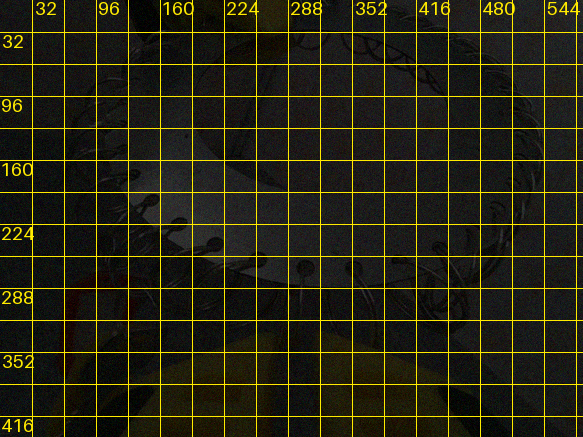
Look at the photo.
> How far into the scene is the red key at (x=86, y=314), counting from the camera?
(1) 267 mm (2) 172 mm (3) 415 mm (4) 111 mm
4
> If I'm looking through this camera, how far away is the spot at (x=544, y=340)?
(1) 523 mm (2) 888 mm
1
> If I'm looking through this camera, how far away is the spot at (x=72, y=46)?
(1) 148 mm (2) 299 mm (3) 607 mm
3
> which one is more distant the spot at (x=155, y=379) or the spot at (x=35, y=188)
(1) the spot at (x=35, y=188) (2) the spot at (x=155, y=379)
1
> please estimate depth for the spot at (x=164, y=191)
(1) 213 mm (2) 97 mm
2
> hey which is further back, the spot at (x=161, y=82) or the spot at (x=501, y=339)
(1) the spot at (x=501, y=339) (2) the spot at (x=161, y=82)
1
